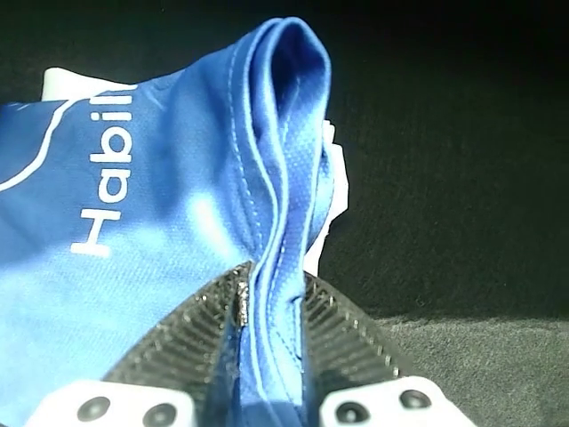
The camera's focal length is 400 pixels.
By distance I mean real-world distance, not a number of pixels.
Point (464, 78) and point (404, 190) are 4 inches apart.
The range from the camera to point (208, 377) is 3 inches.
In the real scene, point (208, 377) and point (324, 371) are separated by 1 inch, point to point.
From the viewpoint of this photo, point (324, 371) is 3 inches away.
The estimated distance from point (442, 142) to point (369, 413) is 11 inches.
From the look of it, point (369, 413) is 3 inches from the camera.
The camera depth at point (404, 190) is 12 inches.
